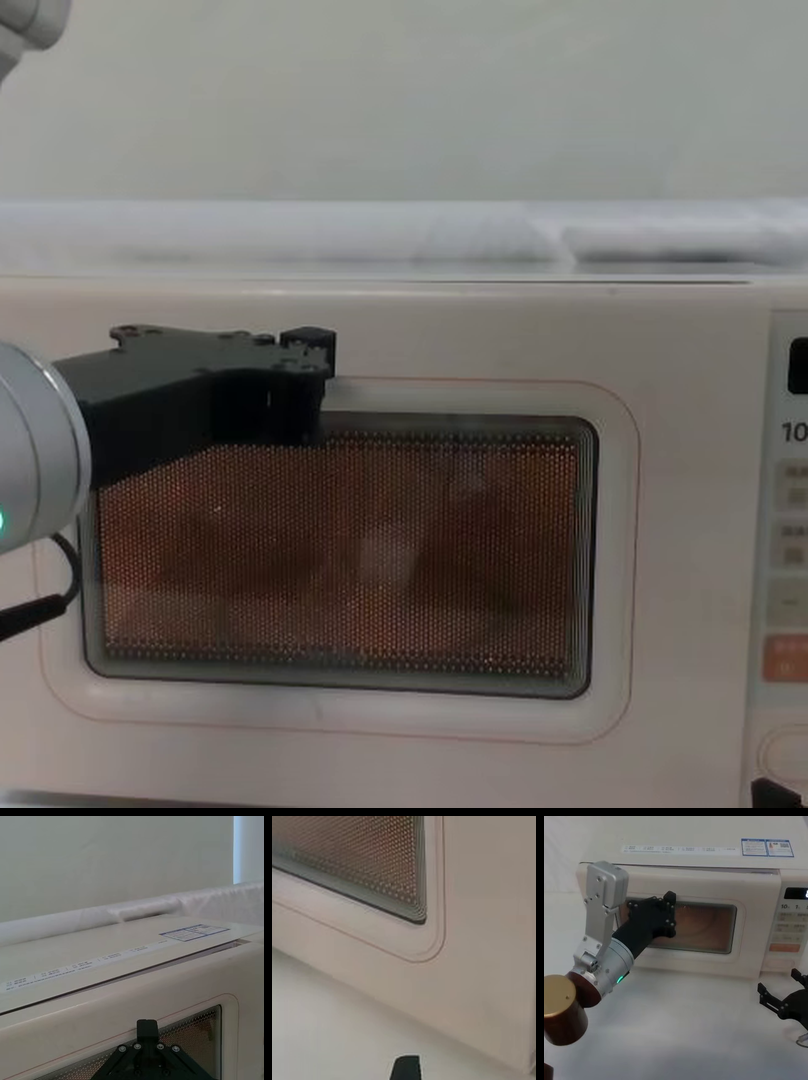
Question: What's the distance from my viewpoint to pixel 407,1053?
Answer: 0.294 m.

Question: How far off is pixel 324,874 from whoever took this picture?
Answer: 0.308 m.

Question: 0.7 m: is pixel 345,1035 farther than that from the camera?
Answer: No.

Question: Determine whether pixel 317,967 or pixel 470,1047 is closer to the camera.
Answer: Pixel 470,1047.

